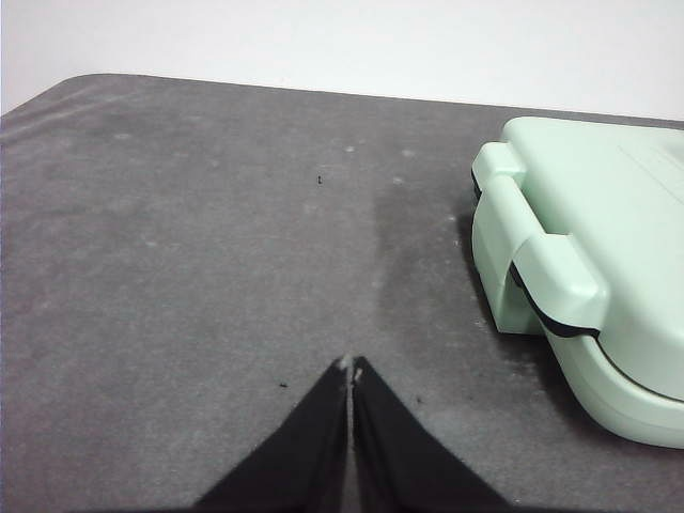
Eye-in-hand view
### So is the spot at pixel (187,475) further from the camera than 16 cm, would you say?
Yep.

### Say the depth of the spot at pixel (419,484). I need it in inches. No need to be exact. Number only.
3

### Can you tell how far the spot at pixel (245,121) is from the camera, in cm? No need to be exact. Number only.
57

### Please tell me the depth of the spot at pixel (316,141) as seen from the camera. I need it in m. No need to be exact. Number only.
0.53

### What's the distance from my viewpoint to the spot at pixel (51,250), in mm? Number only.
336

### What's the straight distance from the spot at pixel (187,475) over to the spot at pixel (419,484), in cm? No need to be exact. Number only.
18

